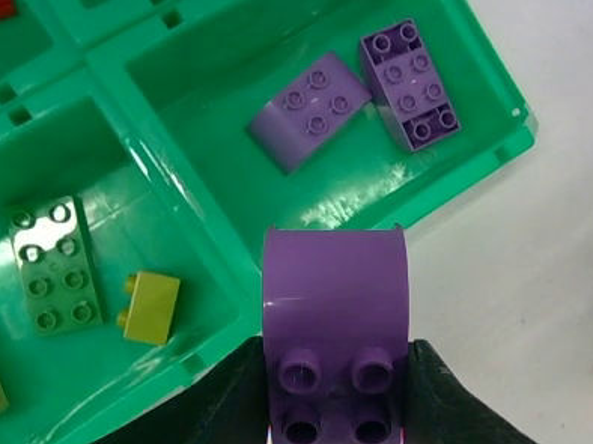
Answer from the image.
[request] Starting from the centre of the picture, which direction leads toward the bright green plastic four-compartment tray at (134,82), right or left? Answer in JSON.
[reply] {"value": "left"}
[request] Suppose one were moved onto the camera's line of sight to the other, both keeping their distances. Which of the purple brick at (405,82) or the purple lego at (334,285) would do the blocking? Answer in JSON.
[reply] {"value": "the purple lego"}
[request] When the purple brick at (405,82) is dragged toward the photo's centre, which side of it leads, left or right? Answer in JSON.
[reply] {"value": "left"}
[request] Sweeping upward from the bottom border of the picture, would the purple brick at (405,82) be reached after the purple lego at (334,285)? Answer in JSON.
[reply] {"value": "yes"}
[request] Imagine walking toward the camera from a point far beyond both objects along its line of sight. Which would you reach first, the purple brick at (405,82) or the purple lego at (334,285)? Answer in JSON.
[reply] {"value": "the purple brick"}
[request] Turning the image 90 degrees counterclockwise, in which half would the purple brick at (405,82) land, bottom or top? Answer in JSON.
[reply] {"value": "top"}
